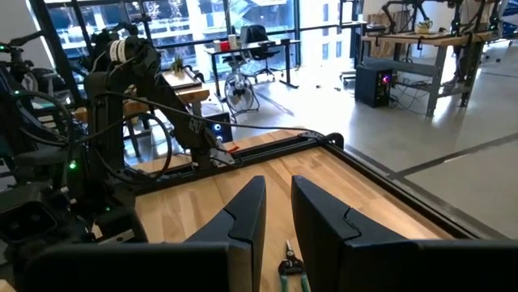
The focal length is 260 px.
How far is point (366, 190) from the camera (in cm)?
61.2
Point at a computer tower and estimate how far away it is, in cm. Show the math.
Location: (373, 76)
Edges: (370, 105), (374, 66)
Apparent size = √((374 - 370)² + (105 - 66)²) = 39 px
Real size ≈ 48.8 cm
Depth = focal length × real size / apparent size = 260 × 48.8 / 39 = 325.3 cm
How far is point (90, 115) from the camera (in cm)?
39.7
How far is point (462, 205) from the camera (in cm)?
170.1
